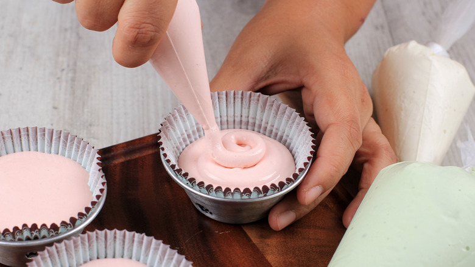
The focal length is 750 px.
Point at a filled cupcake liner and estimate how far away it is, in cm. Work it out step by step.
Location: (241, 119)
Endpoints: (158, 141), (312, 133)
Size in pixels = √((312 - 158)² + (141 - 133)²) = 154 px
True size ≈ 7.7 cm
Distance = focal length · true size / size in pixels = 750 · 7.7 / 154 = 37.5 cm
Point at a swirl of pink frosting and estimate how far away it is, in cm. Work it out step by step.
Location: (240, 147)
Endpoints: (179, 160), (293, 161)
Size in pixels = √((293 - 179)² + (161 - 160)²) = 114 px
True size ≈ 5.4 cm
Distance = focal length · true size / size in pixels = 750 · 5.4 / 114 = 35.5 cm
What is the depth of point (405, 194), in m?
0.302
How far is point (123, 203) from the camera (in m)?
0.357
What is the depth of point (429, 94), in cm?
42.9
